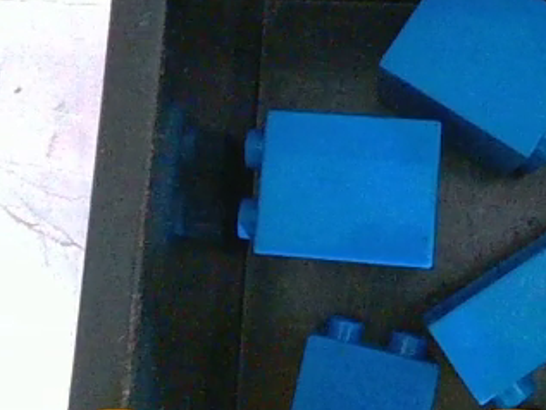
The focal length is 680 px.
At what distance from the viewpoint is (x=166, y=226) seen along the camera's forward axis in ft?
0.377

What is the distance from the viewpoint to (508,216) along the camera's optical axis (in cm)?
17.1

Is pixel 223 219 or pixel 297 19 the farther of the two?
pixel 297 19

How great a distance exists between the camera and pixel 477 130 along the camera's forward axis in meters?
0.144

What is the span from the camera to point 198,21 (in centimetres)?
12.5

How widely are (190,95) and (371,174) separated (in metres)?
0.044

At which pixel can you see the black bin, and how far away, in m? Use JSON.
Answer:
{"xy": [119, 209], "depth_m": 0.106}

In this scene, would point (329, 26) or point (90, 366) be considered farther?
point (329, 26)

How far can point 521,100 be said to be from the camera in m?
0.142

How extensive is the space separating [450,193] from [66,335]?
0.361 ft

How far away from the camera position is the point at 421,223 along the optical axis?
14.2 centimetres

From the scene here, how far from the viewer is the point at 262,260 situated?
0.586 feet

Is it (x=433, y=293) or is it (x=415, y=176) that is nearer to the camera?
(x=415, y=176)

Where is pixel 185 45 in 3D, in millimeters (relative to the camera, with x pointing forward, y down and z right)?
(118, -28, -15)

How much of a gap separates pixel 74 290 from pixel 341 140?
8.9 cm

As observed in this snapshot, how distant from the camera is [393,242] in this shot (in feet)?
0.469

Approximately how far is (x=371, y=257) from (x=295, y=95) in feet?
0.189

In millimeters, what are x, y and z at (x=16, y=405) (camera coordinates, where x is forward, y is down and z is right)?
(188, 55, -70)
